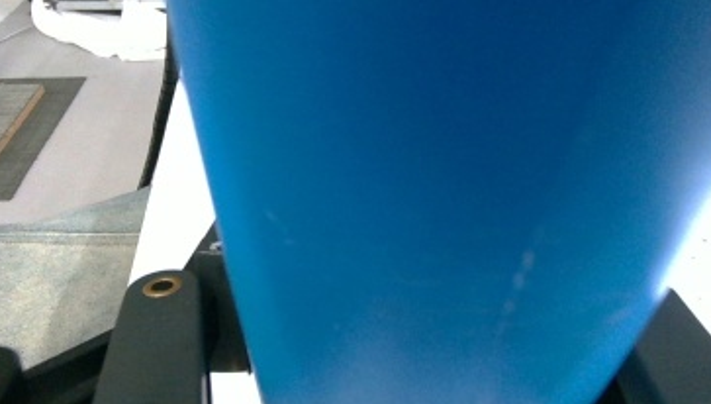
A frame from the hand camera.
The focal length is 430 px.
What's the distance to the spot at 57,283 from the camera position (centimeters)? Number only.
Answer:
29.5
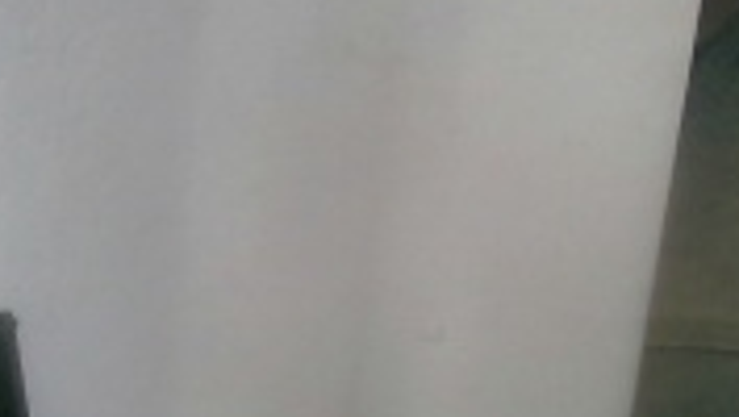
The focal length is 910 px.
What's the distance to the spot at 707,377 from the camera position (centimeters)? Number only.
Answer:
35.3
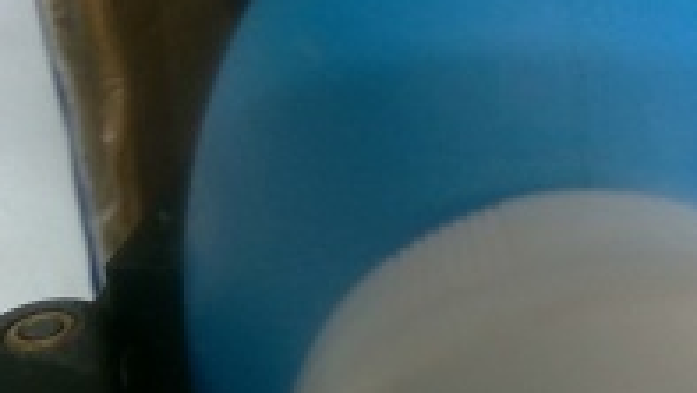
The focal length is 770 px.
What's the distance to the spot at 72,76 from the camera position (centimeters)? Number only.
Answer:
9.1
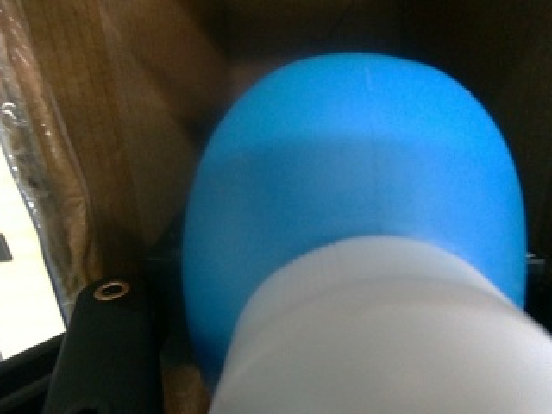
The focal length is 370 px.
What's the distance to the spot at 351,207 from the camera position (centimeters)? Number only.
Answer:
7.2
